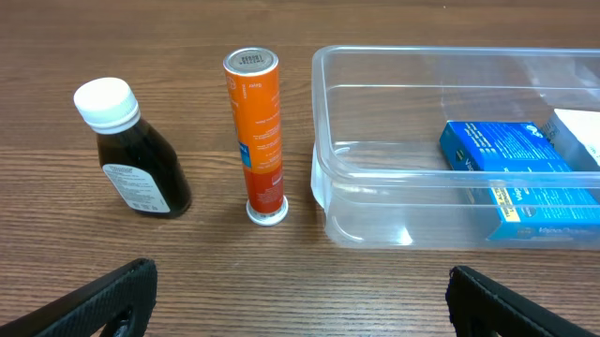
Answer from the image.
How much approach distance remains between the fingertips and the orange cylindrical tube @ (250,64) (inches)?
3.4 inches

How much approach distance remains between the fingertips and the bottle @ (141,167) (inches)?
4.3 inches

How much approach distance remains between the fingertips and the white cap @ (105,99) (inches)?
3.8 inches

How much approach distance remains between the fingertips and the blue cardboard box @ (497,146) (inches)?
6.7 inches

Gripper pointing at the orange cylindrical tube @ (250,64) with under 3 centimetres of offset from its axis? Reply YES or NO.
NO

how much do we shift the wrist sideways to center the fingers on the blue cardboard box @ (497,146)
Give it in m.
0.167 metres to the right

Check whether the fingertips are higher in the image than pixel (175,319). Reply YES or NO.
YES

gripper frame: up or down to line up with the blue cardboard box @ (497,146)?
down

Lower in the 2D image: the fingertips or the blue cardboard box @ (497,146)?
the fingertips

